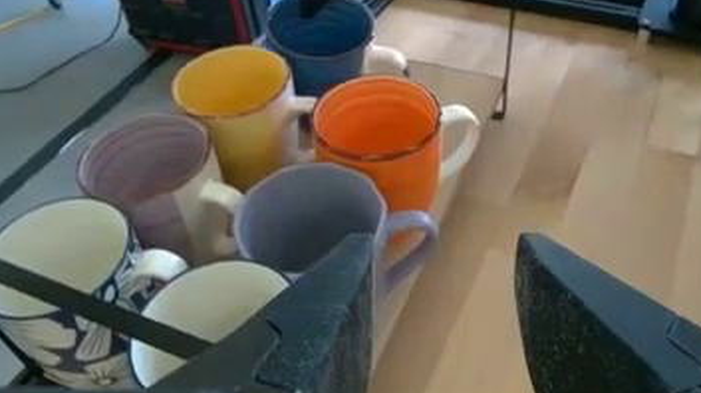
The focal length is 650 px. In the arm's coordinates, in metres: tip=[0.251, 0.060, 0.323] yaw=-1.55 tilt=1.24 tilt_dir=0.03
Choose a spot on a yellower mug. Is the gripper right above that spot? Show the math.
Yellower mug: pixel (233, 86)
Where the gripper would land: below the image
Gap right in the image ≈ -0.132 m
Gap up in the image ≈ 0.333 m
Image right, in the arm's axes = (cos(yaw), sin(yaw)) = (cos(-1.55), sin(-1.55)) = (0.021, -1.000)
Image up, in the arm's axes = (-sin(yaw), cos(yaw)) = (1.000, 0.021)
Move = gap right × image right + gap up × image up = -0.132 × (0.021, -1.000) + 0.333 × (1.000, 0.021) = (0.330, 0.139) m
New position = tip + move = (0.251, 0.060) + (0.330, 0.139) = (0.581, 0.199) m
Length of the move = √(0.330² + 0.139²) = 0.358 m
Lined up (within 0.02 m)? 0.358 ≥ 0.02, so no
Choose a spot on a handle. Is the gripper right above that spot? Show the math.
Handle: pixel (453, 116)
Where the gripper would land: below the image
Gap right in the image ≈ 0.030 m
Gap up in the image ≈ 0.286 m
Image right, in the arm's axes = (cos(yaw), sin(yaw)) = (cos(-1.55), sin(-1.55)) = (0.021, -1.000)
Image up, in the arm's axes = (-sin(yaw), cos(yaw)) = (1.000, 0.021)
Move = gap right × image right + gap up × image up = 0.030 × (0.021, -1.000) + 0.286 × (1.000, 0.021) = (0.287, -0.024) m
New position = tip + move = (0.251, 0.060) + (0.287, -0.024) = (0.538, 0.036) m
Length of the move = √(0.287² + (-0.024)²) = 0.288 m
Lined up (within 0.02 m)? 0.288 ≥ 0.02, so no
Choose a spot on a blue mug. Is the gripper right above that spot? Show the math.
Blue mug: pixel (330, 52)
Where the gripper would land: below the image
Gap right in the image ≈ -0.062 m
Gap up in the image ≈ 0.377 m
Image right, in the arm's axes = (cos(yaw), sin(yaw)) = (cos(-1.55), sin(-1.55)) = (0.021, -1.000)
Image up, in the arm's axes = (-sin(yaw), cos(yaw)) = (1.000, 0.021)
Move = gap right × image right + gap up × image up = -0.062 × (0.021, -1.000) + 0.377 × (1.000, 0.021) = (0.376, 0.070) m
New position = tip + move = (0.251, 0.060) + (0.376, 0.070) = (0.627, 0.130) m
Length of the move = √(0.376² + 0.070²) = 0.382 m
Lined up (within 0.02 m)? 0.382 ≥ 0.02, so no
